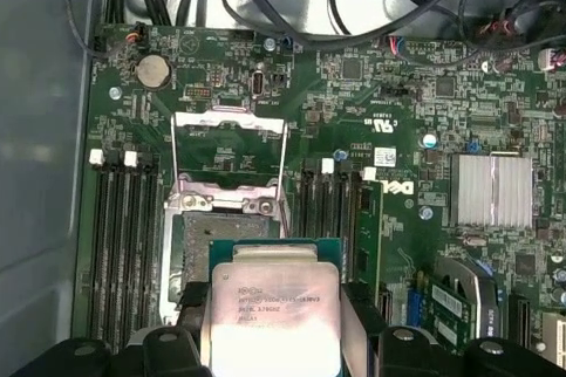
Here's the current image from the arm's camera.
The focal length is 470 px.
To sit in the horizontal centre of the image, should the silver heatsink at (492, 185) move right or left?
Left.
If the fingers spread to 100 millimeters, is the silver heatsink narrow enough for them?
Yes.
